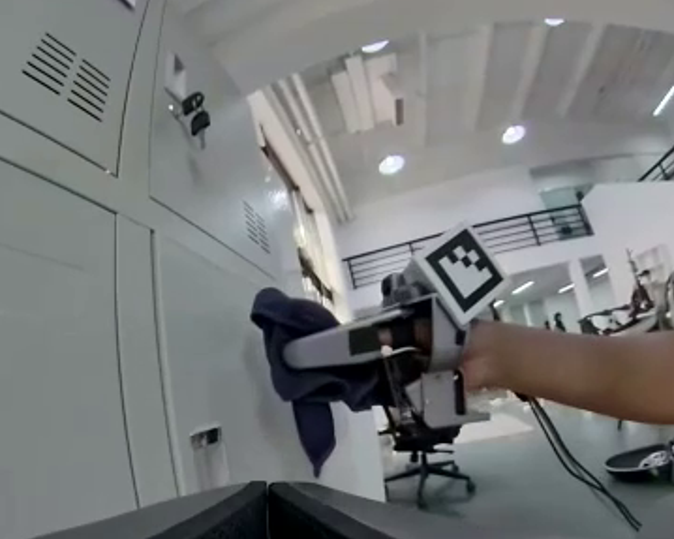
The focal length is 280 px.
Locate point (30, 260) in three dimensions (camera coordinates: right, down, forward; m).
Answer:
(-0.138, -0.015, 0.086)

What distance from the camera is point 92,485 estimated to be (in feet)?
0.238

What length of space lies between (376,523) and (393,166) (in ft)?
20.264

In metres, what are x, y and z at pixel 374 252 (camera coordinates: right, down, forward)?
(0.789, -0.360, 6.256)

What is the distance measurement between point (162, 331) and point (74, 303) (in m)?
0.066

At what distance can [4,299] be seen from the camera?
2.69 inches

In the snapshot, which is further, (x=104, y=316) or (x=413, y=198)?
(x=413, y=198)

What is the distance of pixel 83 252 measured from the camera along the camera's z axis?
0.119 m

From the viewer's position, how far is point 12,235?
3.14 inches

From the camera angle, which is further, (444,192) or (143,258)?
(444,192)

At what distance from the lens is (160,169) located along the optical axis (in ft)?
0.717

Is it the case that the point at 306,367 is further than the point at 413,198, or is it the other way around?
the point at 413,198

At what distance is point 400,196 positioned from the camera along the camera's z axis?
6427 mm

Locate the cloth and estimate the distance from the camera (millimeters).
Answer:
[282, 322], 225 millimeters

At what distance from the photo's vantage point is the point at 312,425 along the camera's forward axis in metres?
0.210

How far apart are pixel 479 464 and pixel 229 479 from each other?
9.231ft

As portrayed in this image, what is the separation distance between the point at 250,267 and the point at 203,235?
98 mm

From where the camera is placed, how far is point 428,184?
6216 millimetres
